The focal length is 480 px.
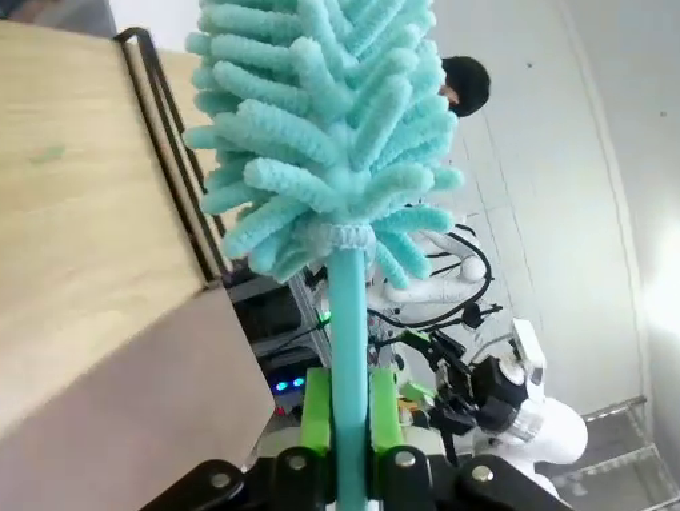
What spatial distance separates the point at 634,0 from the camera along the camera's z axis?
5.808ft

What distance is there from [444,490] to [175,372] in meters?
0.770

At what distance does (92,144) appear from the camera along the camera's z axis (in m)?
0.257

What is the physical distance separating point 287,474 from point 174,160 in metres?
0.283

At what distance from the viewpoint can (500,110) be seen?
2.978 meters

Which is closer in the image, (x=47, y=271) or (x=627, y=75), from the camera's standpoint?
(x=47, y=271)

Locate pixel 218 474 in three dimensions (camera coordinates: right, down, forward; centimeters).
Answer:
(-2.7, 4.8, 9.7)

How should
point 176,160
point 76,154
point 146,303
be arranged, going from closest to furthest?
point 76,154
point 146,303
point 176,160

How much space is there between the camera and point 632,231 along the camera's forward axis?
2846mm

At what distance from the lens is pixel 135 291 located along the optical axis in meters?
0.266

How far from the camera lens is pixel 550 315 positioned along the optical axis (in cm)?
332.1

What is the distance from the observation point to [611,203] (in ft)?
9.675

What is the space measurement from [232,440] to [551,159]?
284.2 centimetres

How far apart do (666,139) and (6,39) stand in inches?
103.15

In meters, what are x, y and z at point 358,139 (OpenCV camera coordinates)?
(0.005, -0.029, 0.120)

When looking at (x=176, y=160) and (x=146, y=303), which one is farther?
(x=176, y=160)

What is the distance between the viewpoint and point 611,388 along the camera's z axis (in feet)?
11.028

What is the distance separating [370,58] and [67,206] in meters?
0.186

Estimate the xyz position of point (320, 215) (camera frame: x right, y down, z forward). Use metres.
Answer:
(-0.005, -0.010, 0.125)

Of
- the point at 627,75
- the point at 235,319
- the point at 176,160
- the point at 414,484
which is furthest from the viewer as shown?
the point at 627,75

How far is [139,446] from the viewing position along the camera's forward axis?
0.643 meters

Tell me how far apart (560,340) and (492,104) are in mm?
1796

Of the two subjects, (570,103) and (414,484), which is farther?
(570,103)
